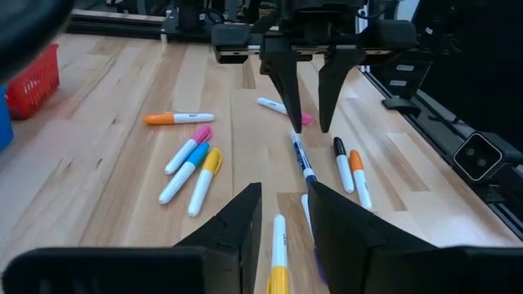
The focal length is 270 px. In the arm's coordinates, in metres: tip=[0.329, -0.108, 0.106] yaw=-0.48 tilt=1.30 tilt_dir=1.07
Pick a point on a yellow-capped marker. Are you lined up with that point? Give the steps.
Yellow-capped marker: at (279, 257)
Going straight down, the gripper lands: below the image
Offset right in the image ≈ 0.009 m
Offset up in the image ≈ 0.039 m
Image right, in the arm's axes = (cos(yaw), sin(yaw)) = (cos(-0.48), sin(-0.48)) = (0.887, -0.462)
Image up, in the arm's axes = (-sin(yaw), cos(yaw)) = (0.462, 0.887)
Move = offset right × image right + offset up × image up = 0.009 × (0.887, -0.462) + 0.039 × (0.462, 0.887) = (0.026, 0.030) m
Target = tip + move = (0.329, -0.108) + (0.026, 0.030) = (0.355, -0.078) m
Distance to move = √(0.026² + 0.030²) = 0.040 m
Lined up (within 0.02 m)? 0.040 ≥ 0.02, so no
